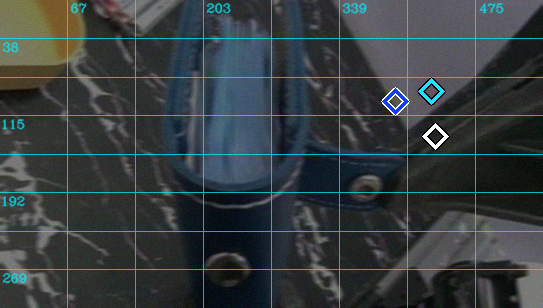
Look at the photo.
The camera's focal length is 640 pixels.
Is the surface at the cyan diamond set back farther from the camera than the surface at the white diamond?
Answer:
Yes
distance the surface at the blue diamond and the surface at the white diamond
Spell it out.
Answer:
Sixty-four centimetres
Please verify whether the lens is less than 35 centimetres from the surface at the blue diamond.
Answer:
No
